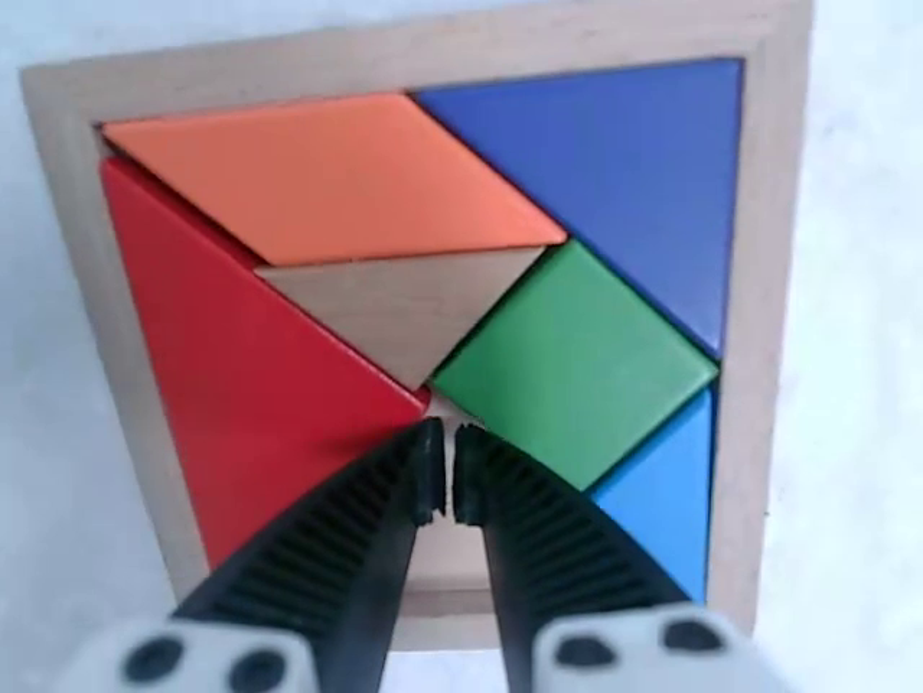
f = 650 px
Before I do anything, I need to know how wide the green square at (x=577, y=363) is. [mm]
35 mm.

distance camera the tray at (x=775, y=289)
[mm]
106 mm.

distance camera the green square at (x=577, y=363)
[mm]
111 mm.

